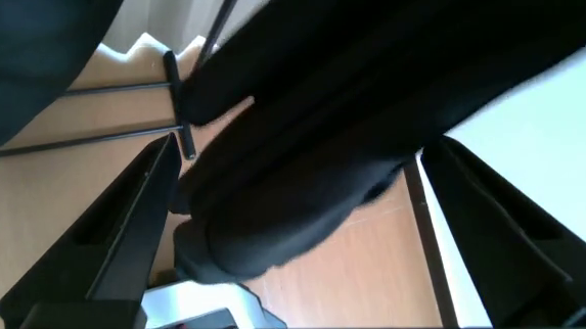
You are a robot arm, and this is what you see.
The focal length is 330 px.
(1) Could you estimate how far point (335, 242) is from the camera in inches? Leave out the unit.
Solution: 55.3
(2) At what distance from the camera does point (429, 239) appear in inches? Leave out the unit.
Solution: 62.6
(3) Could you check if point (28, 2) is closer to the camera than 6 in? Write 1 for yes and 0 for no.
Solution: 0
